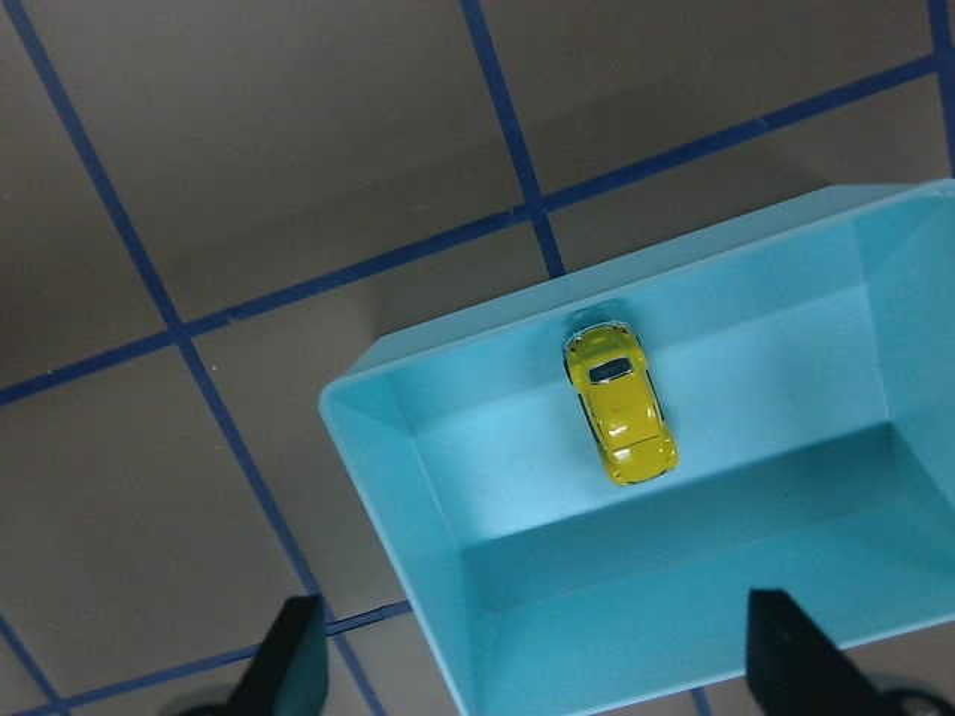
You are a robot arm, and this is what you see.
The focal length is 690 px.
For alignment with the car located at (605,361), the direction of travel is right.
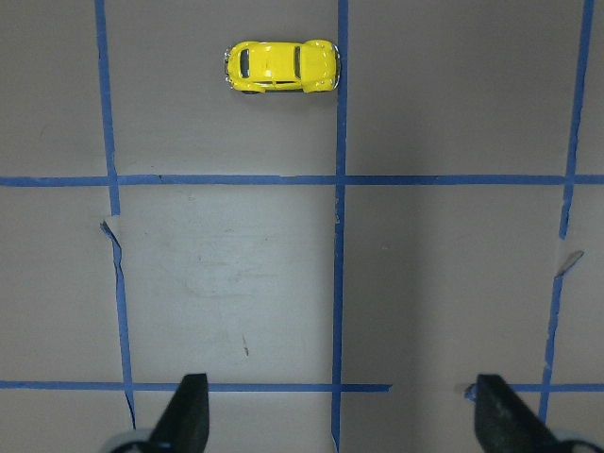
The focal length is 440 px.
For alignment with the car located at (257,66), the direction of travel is left.
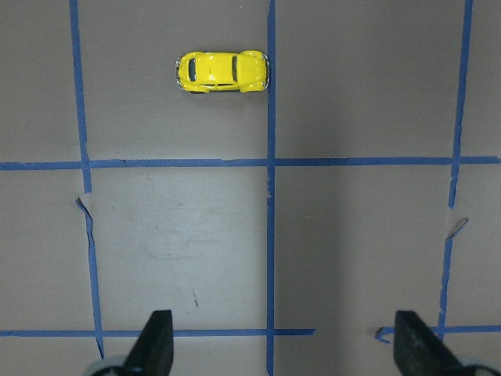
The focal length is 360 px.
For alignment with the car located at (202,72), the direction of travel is left.
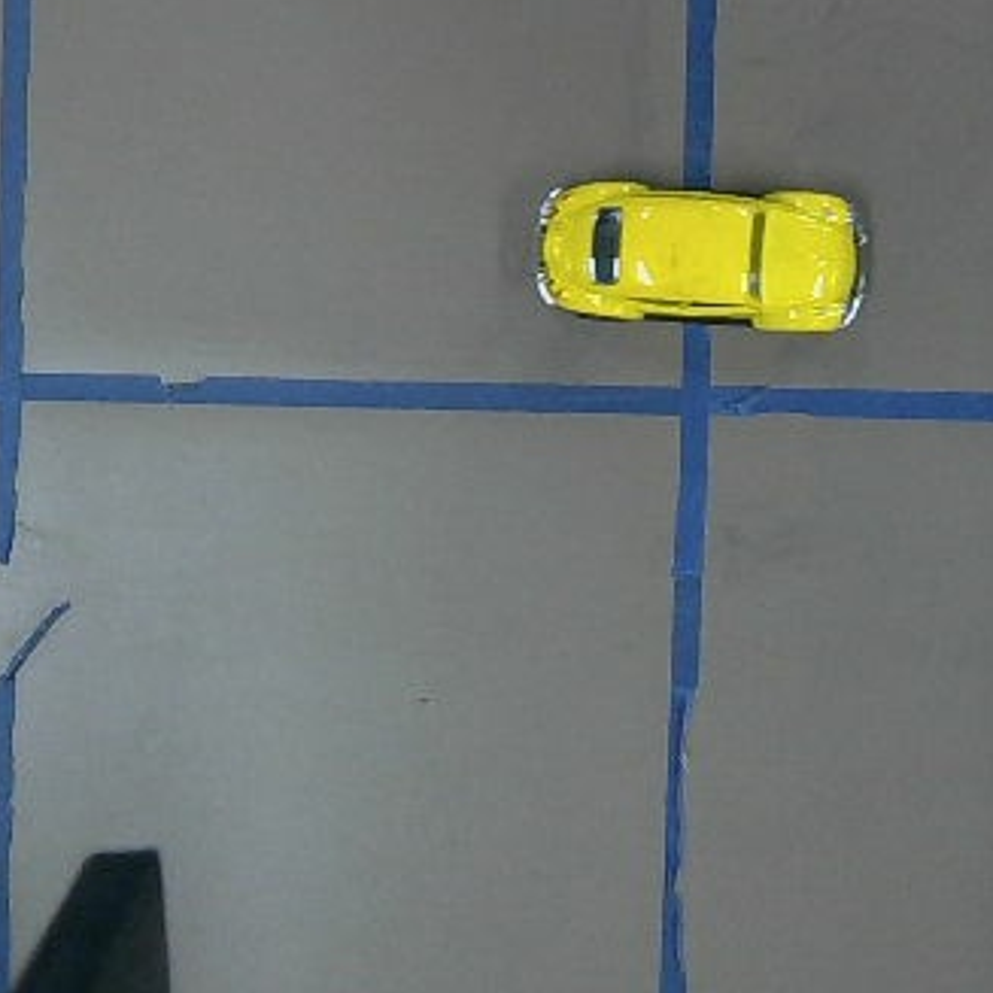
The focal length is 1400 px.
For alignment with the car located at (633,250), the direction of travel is right.
